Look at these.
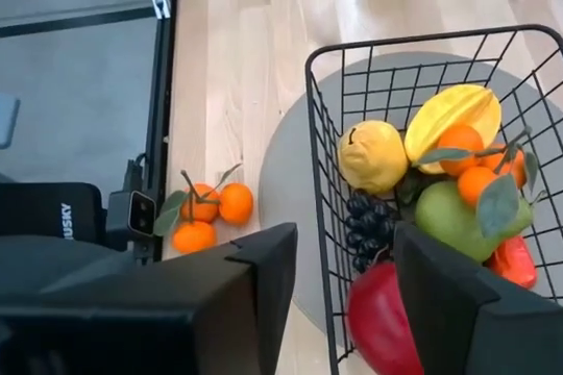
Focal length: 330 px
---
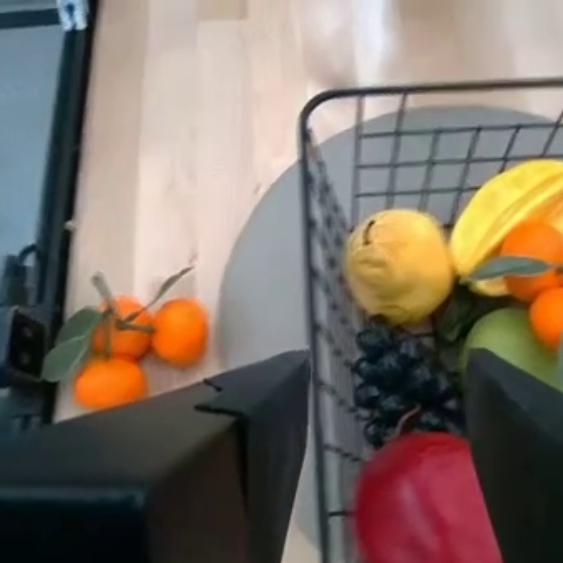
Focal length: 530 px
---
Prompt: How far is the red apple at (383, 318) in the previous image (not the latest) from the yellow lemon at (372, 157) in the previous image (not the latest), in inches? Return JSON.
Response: {"result_in": 5.8}

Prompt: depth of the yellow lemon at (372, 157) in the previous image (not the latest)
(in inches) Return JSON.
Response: {"result_in": 12.1}

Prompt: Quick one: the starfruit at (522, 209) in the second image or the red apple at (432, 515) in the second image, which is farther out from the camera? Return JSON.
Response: {"result": "starfruit"}

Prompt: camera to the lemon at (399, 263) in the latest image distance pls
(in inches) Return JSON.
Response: {"result_in": 12.3}

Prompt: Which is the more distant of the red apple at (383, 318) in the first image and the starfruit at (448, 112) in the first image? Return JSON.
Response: {"result": "starfruit"}

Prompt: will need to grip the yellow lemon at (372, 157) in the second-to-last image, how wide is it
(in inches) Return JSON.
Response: {"result_in": 2.6}

